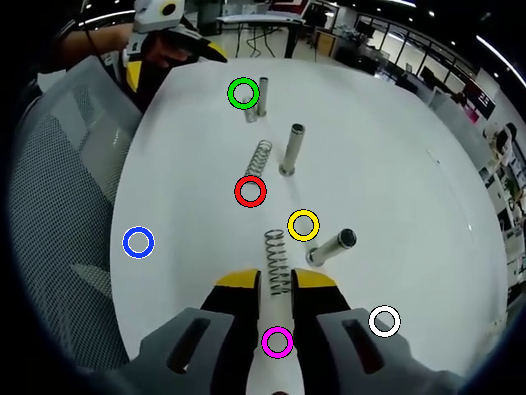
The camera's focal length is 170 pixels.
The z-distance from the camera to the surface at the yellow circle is 149 millimeters.
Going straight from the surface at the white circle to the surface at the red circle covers 183 millimeters.
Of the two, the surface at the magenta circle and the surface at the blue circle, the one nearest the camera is the surface at the magenta circle.
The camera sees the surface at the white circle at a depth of 102 millimeters.
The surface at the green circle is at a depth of 267 millimeters.
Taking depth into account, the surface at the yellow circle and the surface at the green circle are 248 millimeters apart.
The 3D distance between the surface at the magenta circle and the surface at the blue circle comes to 145 millimeters.
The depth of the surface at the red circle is 163 millimeters.
